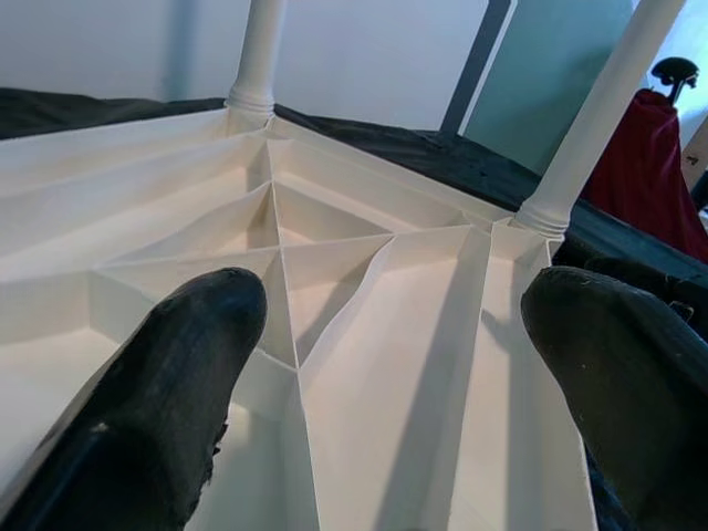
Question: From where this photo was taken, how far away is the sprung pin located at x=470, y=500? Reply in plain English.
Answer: I'd need a view that shows the sprung pin, and this one doesn't.

Question: Find the ribbed underside and give the pixel.
Answer: x=365, y=254

